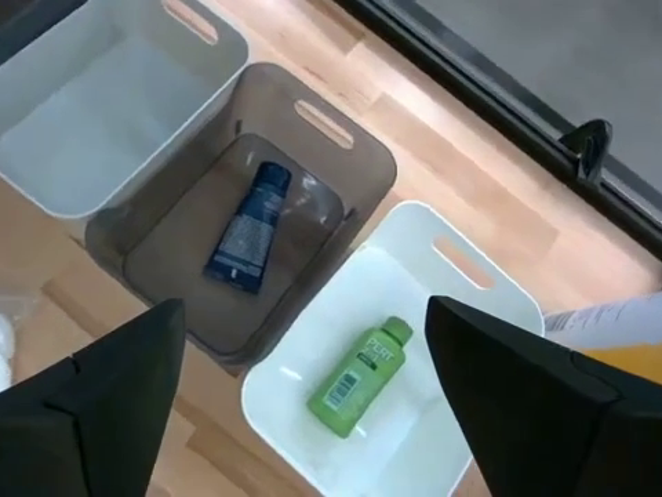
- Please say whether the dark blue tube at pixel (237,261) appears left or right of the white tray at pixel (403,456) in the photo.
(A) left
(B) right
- A
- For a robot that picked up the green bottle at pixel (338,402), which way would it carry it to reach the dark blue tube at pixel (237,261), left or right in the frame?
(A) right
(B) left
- B
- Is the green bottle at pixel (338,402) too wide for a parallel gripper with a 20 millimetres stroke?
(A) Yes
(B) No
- A
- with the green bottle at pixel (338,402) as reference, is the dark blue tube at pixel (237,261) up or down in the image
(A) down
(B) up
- B
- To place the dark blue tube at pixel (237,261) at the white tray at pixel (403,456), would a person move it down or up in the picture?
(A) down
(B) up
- A
